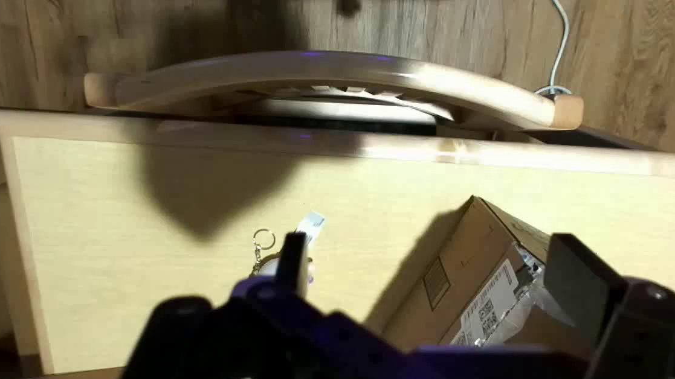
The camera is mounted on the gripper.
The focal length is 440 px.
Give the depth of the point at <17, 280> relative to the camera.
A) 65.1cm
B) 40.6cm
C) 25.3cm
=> A)
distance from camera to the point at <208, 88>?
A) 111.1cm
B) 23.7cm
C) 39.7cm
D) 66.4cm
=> C)
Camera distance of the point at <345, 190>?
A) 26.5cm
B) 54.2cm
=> B)
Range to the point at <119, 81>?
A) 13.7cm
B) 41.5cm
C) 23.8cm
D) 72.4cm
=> B)
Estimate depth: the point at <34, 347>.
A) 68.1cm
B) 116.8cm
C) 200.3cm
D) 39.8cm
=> A)
